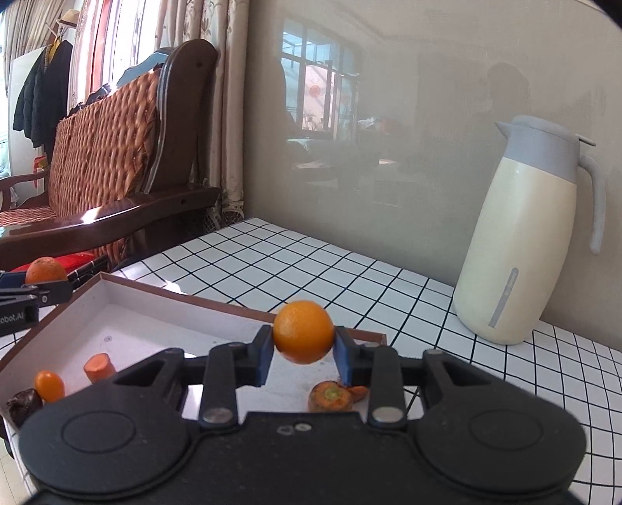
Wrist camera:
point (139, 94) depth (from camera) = 0.50 metres
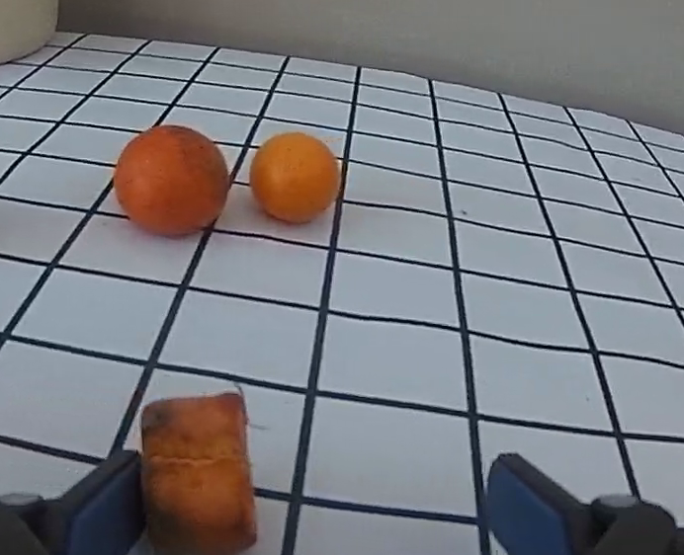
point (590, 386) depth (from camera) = 0.23 metres
